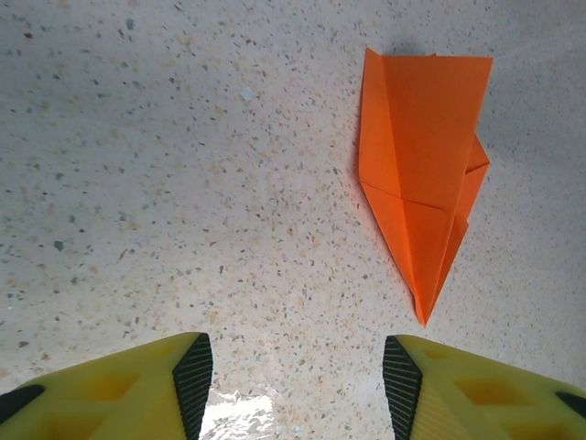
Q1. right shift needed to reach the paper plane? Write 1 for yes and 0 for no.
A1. 1

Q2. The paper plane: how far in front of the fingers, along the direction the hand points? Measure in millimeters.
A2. 169

